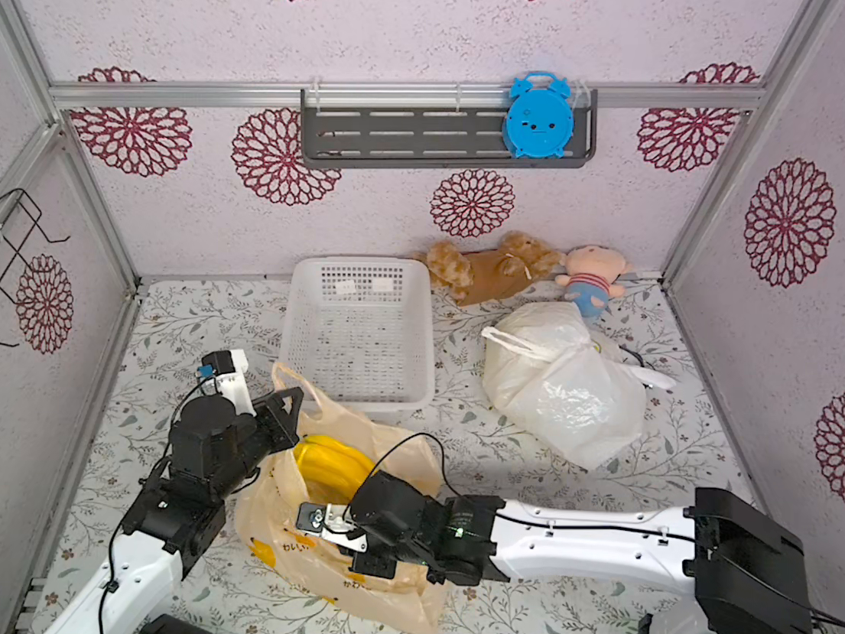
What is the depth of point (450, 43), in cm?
90.2
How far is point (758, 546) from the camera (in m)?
0.462
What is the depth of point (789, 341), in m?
0.936
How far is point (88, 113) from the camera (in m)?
0.985
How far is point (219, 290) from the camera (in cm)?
122.6
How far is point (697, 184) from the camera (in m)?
1.104
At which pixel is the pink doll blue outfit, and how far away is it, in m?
(593, 274), 1.156 m
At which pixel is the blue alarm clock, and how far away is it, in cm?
(539, 113), 91.9 cm
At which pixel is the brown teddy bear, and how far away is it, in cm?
(469, 277), 110.6 cm
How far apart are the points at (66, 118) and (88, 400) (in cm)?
51.5
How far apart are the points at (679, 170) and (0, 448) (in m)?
1.261
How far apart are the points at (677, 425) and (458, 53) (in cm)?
73.9
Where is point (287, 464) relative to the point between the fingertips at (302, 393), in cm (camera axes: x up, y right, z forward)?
-9.3, -1.6, -2.5
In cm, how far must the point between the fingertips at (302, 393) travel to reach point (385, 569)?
25.2
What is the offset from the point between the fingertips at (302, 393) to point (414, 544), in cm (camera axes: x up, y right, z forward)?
-13.4, 14.1, -20.4
